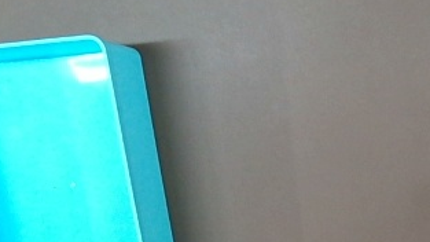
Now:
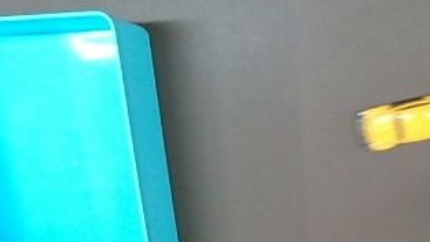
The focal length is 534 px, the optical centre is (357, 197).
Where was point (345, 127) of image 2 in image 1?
[336, 138]
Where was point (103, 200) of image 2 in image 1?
[101, 219]
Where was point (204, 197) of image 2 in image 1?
[200, 212]
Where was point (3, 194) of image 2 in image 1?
[3, 217]
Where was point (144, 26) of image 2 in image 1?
[136, 48]
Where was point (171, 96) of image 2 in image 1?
[164, 115]
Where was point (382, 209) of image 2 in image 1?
[375, 217]
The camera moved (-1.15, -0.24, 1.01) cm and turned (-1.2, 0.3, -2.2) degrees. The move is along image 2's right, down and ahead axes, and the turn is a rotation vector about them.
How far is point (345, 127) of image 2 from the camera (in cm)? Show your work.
Same point in image 1: (336, 138)
Lens distortion: small
Without the rotation = (336, 138) rotated by (1.2, -0.3, 2.2) degrees = (336, 126)
Disparity in x = 336 − 345 = -9 px, too small to triangulate
Estimated depth ≈ 60.2 cm
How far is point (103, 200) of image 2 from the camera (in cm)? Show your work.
Same point in image 1: (101, 219)
Lens distortion: small
Without the rotation = (101, 219) rotated by (1.2, -0.3, 2.2) degrees = (97, 198)
Disparity in x = 97 − 103 = -6 px, too small to triangulate
Estimated depth ≈ 63.3 cm
